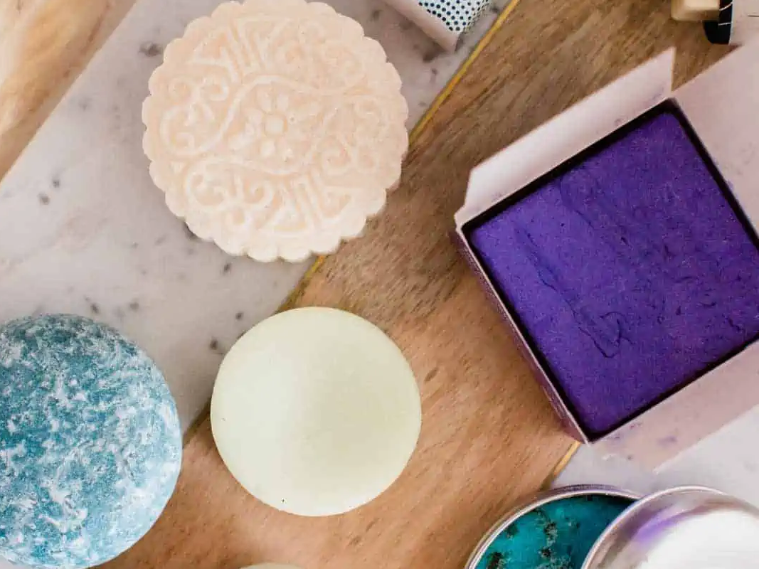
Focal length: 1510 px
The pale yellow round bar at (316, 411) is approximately 5.9cm in width.
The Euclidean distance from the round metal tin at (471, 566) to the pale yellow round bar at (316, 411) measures 6.6cm.
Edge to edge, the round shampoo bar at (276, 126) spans 7.6cm.
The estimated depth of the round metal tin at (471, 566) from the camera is 43.6cm.
